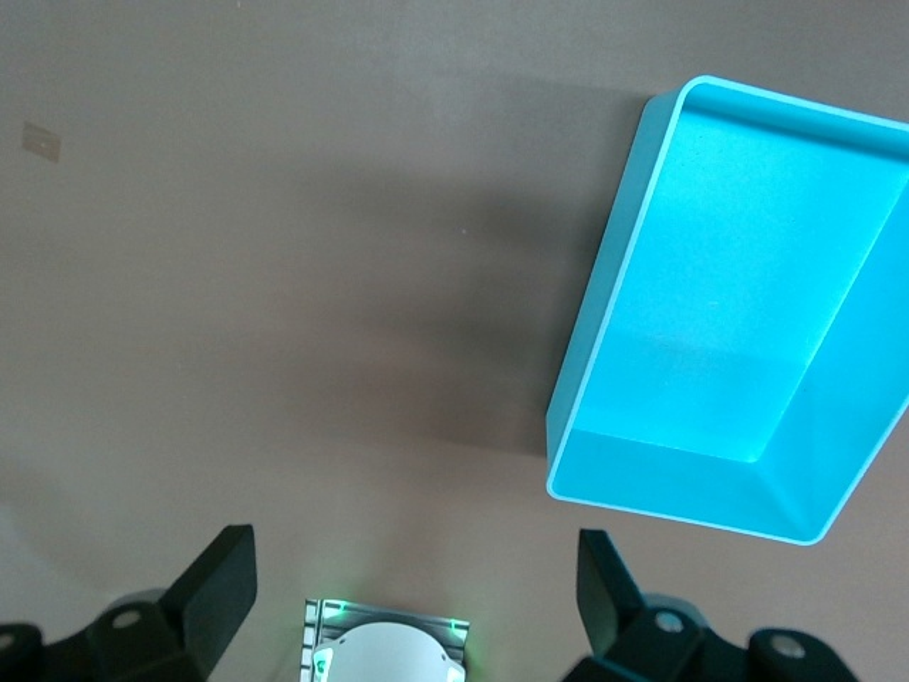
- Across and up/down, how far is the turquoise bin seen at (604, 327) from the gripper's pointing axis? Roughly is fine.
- Shift 0.12 metres right and 0.04 metres up.
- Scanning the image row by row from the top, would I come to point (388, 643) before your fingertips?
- No.
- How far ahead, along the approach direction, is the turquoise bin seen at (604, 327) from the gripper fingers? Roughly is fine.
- 0.23 metres ahead.
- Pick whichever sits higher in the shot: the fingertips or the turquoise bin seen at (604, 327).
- The turquoise bin seen at (604, 327) is higher in the shot.
